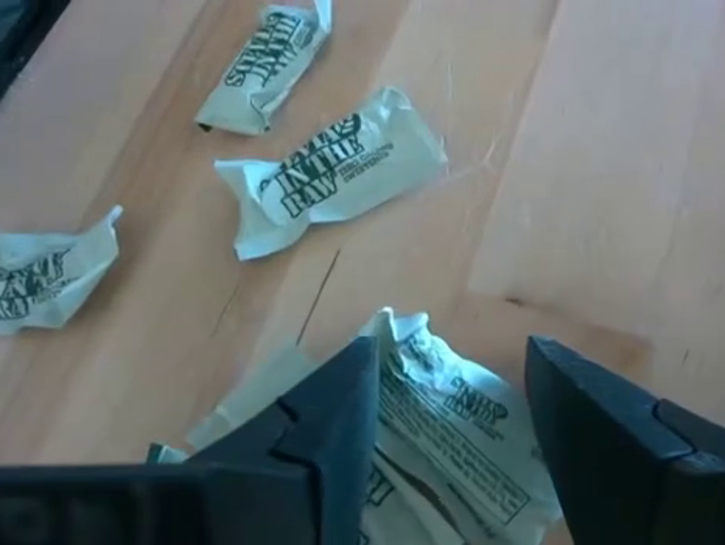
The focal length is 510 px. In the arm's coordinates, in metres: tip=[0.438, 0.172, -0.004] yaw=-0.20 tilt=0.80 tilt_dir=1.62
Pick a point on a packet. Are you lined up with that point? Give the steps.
Packet: pixel (442, 419)
Where the gripper would land if it went straight down: (464, 363)
Error right in the picture ≈ -0.004 m
Error up in the picture ≈ -0.012 m
Picture right, in the arm's axes = (cos(yaw), sin(yaw)) = (cos(-0.20), sin(-0.20)) = (0.980, -0.199)
Picture up, in the arm's axes = (-sin(yaw), cos(yaw)) = (0.199, 0.980)
Move = error right × picture right + error up × picture up = -0.004 × (0.980, -0.199) + (-0.012) × (0.199, 0.980) = (-0.006, -0.011) m
Target = tip + move = (0.438, 0.172) + (-0.006, -0.011) = (0.432, 0.161) m
Distance to move = √((-0.006)² + (-0.011)²) = 0.013 m
Lined up (within 0.02 m)? 0.013 < 0.02, so yes
